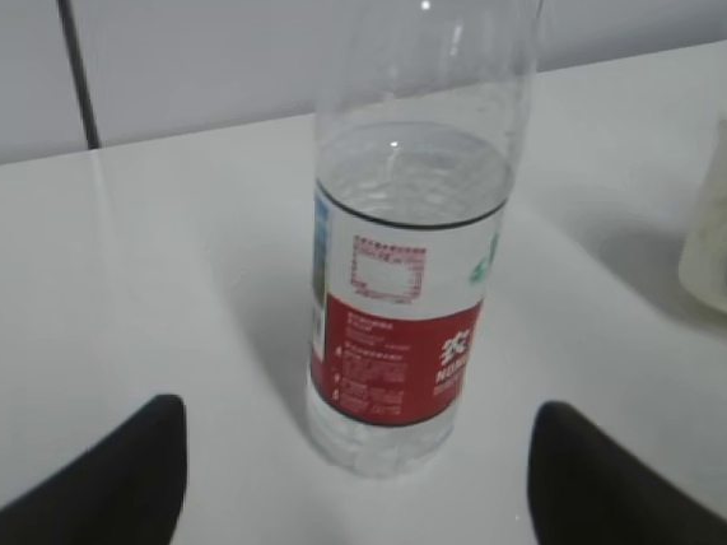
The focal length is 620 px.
<question>Distance of the spot at (x=345, y=405) relative to the bottle at pixel (x=409, y=296), in cm? Return JSON.</question>
<answer>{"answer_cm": 5.5}</answer>
<question>Which is nearer to us in this shot, the bottle at pixel (x=409, y=296) or the spot at (x=61, y=219)? Return JSON.</question>
<answer>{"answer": "bottle at pixel (x=409, y=296)"}</answer>
<question>Estimate the distance between the camera and the spot at (x=723, y=403). [cm] Return JSON.</question>
<answer>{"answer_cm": 28.4}</answer>
<question>Report the depth value at the spot at (x=130, y=287). [cm] Return JSON.</question>
<answer>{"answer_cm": 32.0}</answer>
<question>i need the depth for the spot at (x=591, y=259)
[cm] Return JSON.</question>
<answer>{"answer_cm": 36.5}</answer>
<question>If I drew a straight line from the spot at (x=723, y=403) to the spot at (x=591, y=259), how long would it be, in cm? Return JSON.</question>
<answer>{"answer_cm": 10.8}</answer>
<question>What's nearer the camera in this picture, the spot at (x=341, y=214) or the spot at (x=345, y=405)? Return JSON.</question>
<answer>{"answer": "spot at (x=341, y=214)"}</answer>
<question>the depth at the spot at (x=304, y=141), in cm? Return JSON.</question>
<answer>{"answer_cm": 45.9}</answer>
